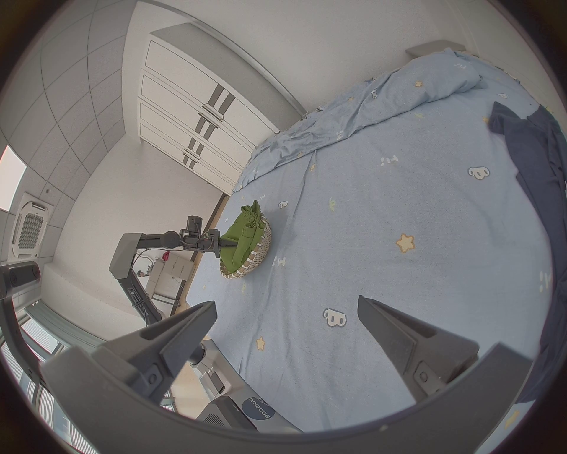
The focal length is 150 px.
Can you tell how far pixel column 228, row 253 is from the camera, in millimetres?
About 515 mm
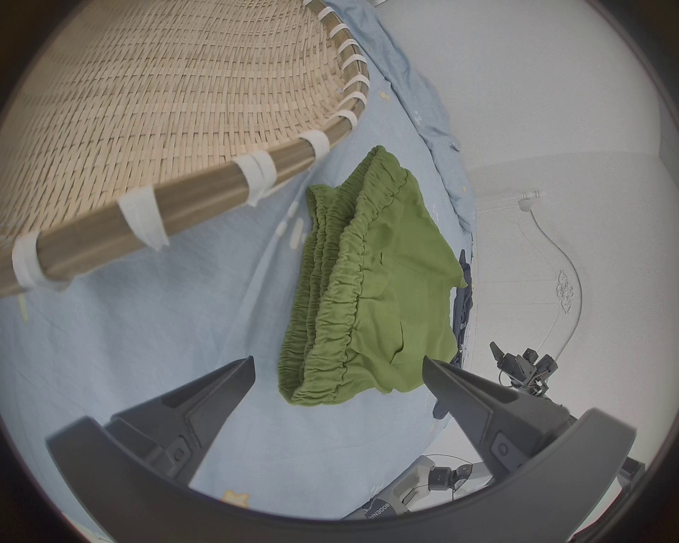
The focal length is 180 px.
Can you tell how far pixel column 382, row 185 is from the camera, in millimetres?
About 122 mm
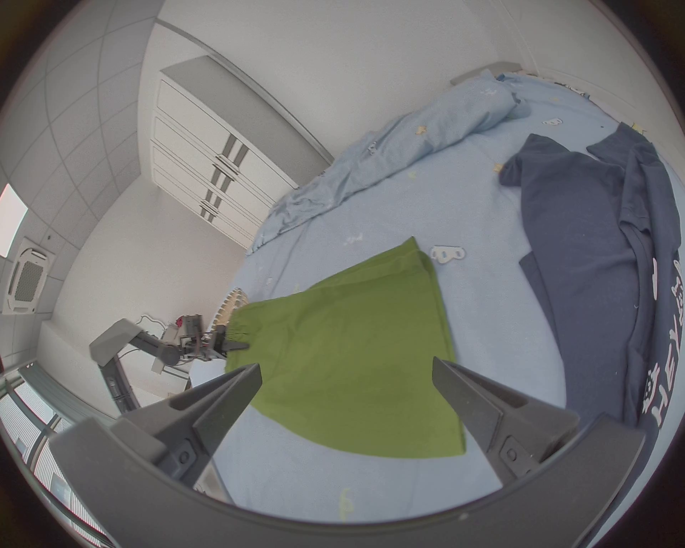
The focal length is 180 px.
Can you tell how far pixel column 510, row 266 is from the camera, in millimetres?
About 171 mm
